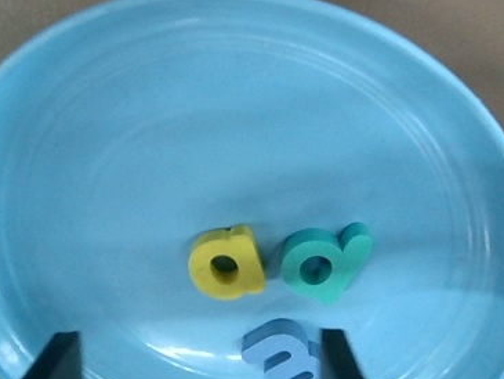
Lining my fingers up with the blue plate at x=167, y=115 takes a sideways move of 1.1 centimeters to the left.
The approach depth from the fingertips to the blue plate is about 1.4 centimeters.
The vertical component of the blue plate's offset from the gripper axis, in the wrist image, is 7.2 centimeters up.
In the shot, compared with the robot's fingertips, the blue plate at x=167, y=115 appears higher.
